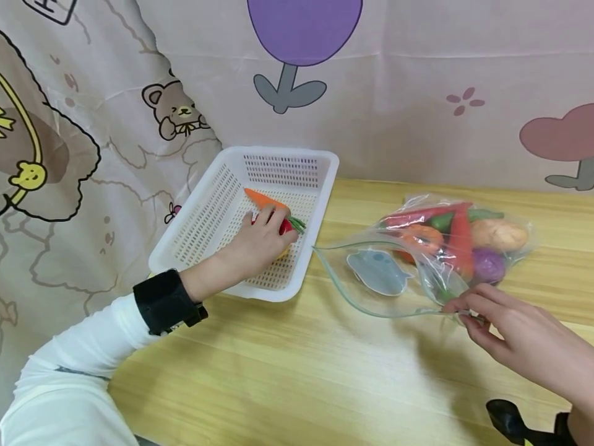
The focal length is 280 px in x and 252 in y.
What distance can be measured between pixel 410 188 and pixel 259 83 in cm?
37.7

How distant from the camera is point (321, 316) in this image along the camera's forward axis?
1.558 feet

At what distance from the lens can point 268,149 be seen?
1.991 ft

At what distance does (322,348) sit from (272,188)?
39.1 centimetres

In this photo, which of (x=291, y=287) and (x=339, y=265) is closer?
(x=291, y=287)

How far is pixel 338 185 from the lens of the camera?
2.166 ft

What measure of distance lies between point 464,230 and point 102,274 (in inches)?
23.91

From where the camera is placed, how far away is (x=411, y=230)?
1.610 ft

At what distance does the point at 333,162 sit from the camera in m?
0.550

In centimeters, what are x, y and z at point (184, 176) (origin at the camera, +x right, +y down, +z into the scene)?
(-26.2, -12.0, 65.3)

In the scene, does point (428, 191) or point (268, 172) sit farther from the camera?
point (268, 172)

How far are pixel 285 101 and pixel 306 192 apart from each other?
22.2cm

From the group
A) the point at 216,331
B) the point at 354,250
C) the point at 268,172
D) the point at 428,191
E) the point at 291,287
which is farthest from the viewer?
the point at 268,172

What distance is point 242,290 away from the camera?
42.6 centimetres

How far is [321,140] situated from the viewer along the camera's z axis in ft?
1.803

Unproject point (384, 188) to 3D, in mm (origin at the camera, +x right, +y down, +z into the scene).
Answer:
(191, -84, 624)

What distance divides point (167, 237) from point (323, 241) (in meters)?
0.287

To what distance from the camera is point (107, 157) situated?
1.513 ft

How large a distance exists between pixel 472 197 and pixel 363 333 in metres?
0.364

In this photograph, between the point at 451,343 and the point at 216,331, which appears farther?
the point at 216,331

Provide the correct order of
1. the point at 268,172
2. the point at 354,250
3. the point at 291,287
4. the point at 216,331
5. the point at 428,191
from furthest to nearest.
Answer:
the point at 268,172 → the point at 428,191 → the point at 354,250 → the point at 216,331 → the point at 291,287

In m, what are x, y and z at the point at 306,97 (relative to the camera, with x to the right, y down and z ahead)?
(0.016, -0.228, 0.463)

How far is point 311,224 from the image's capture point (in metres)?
0.470
